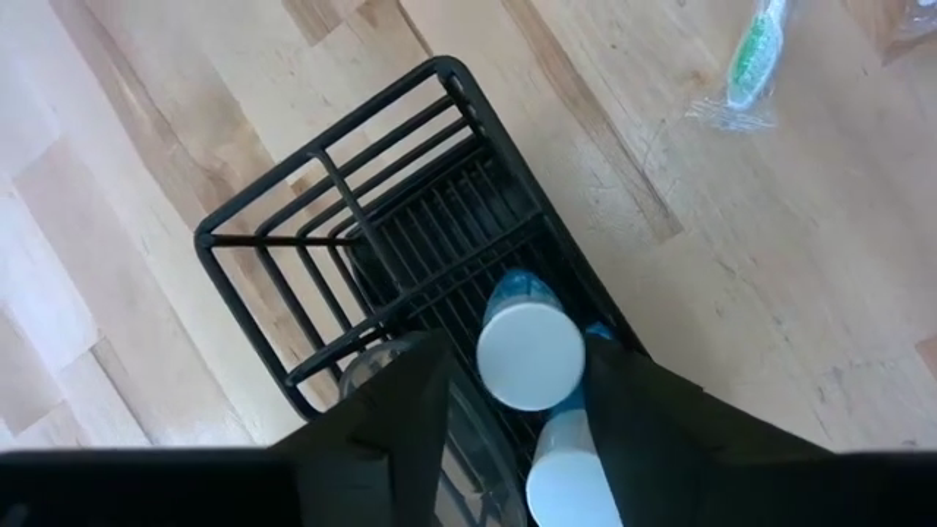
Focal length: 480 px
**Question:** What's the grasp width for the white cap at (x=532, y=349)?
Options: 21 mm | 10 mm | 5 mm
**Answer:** 21 mm

